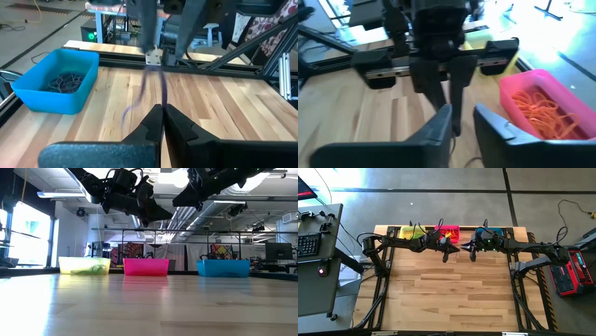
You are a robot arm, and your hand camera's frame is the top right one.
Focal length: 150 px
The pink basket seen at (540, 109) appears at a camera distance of 34.0 cm.
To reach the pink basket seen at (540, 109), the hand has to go right.
